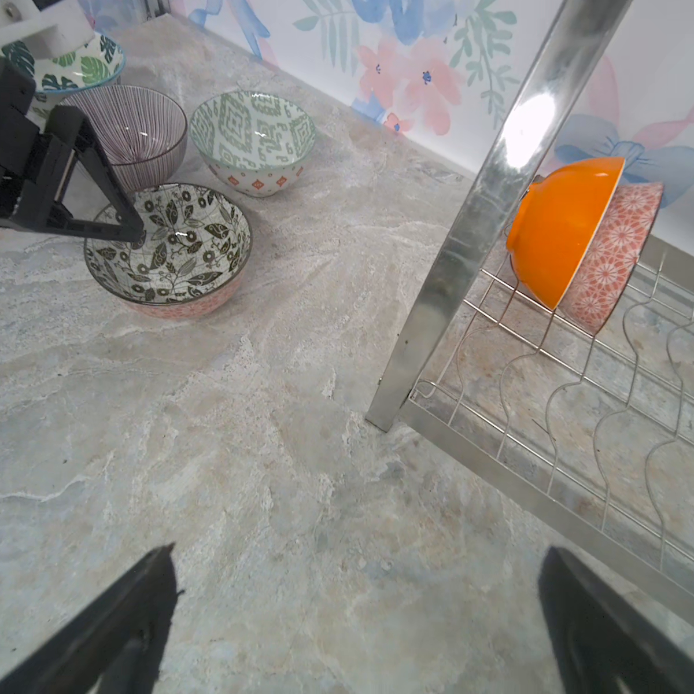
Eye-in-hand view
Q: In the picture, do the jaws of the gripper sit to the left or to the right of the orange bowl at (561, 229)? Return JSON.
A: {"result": "left"}
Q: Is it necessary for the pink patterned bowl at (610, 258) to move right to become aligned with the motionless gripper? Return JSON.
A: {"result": false}
